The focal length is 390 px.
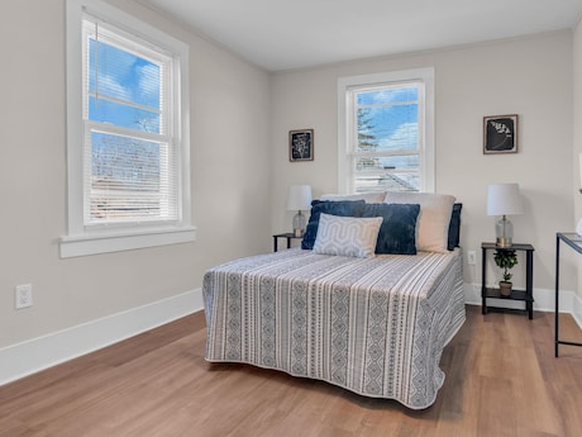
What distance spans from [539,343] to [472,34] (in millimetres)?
2651

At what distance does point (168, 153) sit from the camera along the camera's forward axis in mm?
3372

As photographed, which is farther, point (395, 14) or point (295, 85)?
point (295, 85)

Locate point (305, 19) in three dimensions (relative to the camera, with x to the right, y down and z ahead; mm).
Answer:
(129, -1666, 3161)

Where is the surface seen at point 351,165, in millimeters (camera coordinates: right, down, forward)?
(674, -591, 4184)

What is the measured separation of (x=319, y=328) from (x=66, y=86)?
2.17 metres

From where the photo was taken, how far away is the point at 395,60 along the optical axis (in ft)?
12.6

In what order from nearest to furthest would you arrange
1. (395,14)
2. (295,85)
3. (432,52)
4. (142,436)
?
(142,436)
(395,14)
(432,52)
(295,85)

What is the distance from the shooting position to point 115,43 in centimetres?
293

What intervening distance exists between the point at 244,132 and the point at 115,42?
5.00 feet

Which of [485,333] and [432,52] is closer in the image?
[485,333]

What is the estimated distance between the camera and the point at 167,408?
2.00 metres

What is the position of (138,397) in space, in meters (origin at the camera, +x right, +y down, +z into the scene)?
(-0.77, 0.91, 2.13)

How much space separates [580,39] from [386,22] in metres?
1.60

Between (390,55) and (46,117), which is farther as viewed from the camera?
(390,55)

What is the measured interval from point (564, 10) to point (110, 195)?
12.4 ft

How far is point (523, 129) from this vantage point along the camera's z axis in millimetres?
3347

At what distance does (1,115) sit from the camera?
2.29 meters

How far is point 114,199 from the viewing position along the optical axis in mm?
2941

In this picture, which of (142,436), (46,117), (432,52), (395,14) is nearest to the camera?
(142,436)

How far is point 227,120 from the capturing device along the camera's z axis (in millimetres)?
3922

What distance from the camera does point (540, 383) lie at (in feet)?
6.65

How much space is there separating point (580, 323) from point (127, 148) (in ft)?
12.5
